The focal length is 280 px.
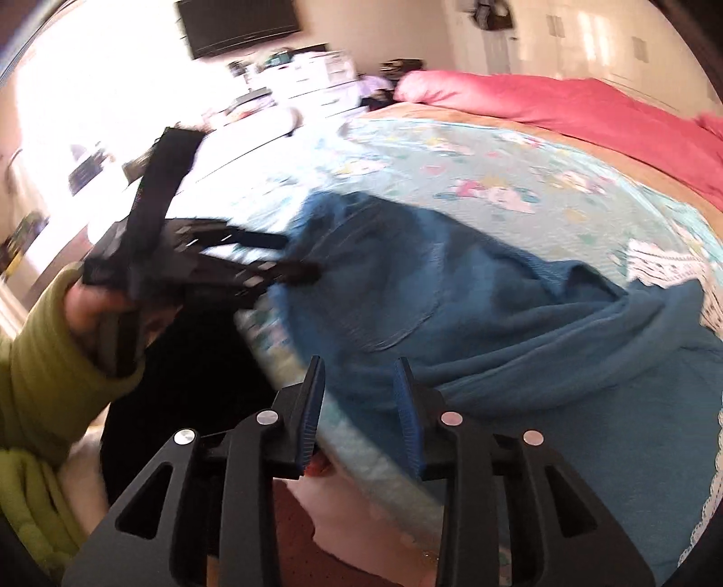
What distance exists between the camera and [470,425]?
70 millimetres

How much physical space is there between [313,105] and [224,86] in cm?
58.0

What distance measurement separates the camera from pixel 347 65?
4.184ft

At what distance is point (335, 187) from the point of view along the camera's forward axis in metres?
0.398

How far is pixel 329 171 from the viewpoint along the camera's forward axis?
1.524 feet

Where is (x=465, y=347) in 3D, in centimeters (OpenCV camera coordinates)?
(6.8, 3.2, 16.6)

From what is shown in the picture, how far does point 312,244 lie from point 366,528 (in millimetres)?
591

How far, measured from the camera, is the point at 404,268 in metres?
0.223

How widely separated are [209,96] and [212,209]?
52.16 inches

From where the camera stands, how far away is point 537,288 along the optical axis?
0.557ft

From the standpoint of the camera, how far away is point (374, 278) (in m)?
0.219

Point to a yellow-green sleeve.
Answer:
(41, 375)

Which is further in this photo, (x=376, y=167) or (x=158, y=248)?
(x=376, y=167)

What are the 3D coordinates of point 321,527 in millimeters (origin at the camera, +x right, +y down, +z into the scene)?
(-84, 518, 460)

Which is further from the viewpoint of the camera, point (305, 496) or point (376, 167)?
point (305, 496)

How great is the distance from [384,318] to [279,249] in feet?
0.429

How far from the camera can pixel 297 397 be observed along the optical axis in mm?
88

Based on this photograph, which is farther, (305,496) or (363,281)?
(305,496)
